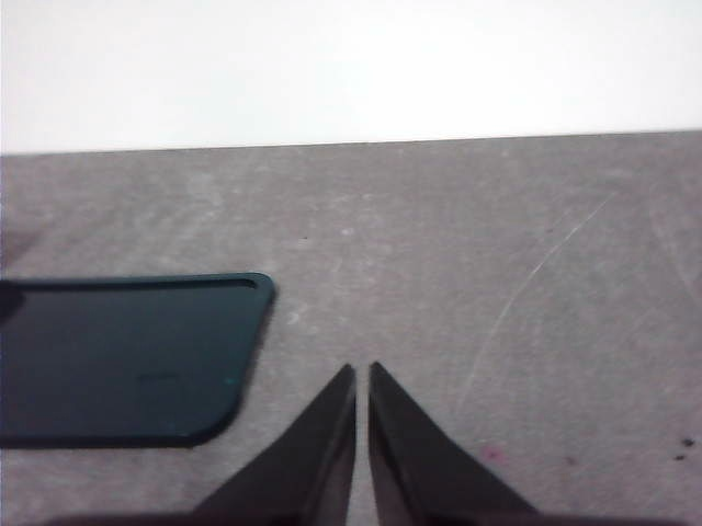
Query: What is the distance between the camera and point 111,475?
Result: roughly 25.3 cm
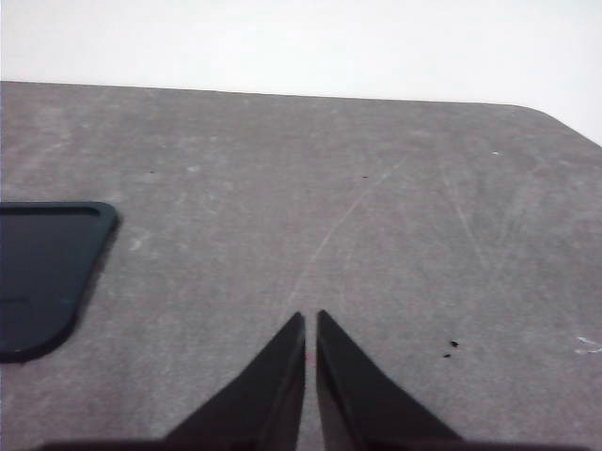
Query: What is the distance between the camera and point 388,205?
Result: roughly 42.4 cm
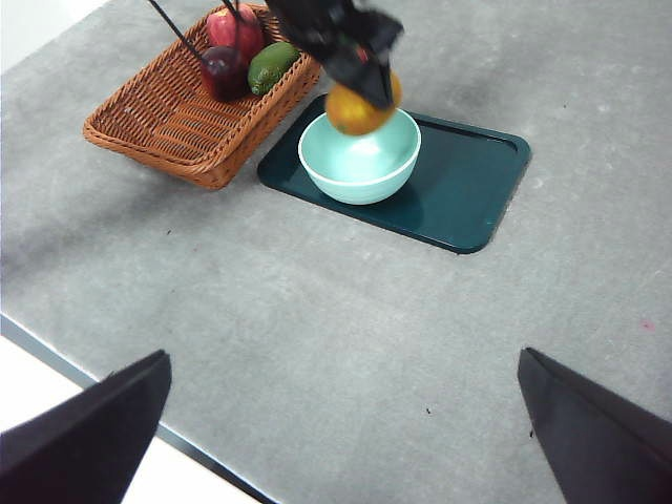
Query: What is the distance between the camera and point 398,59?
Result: roughly 63.0 cm
